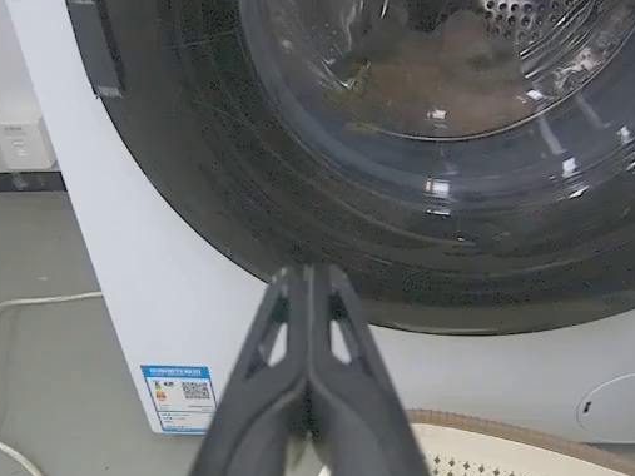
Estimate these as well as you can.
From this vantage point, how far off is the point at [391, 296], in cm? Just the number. 47
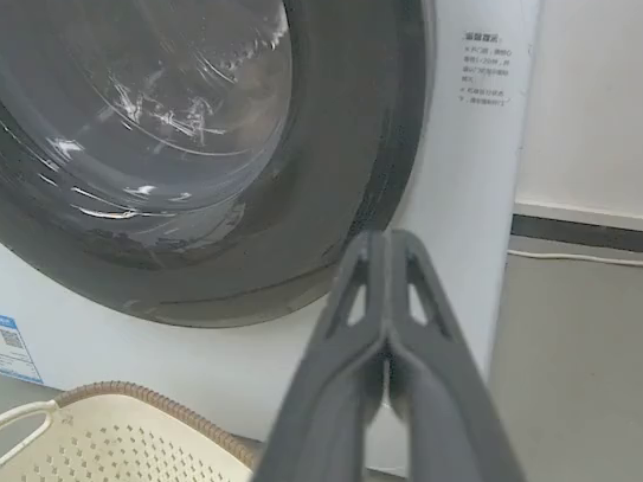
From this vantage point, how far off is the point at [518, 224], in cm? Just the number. 99
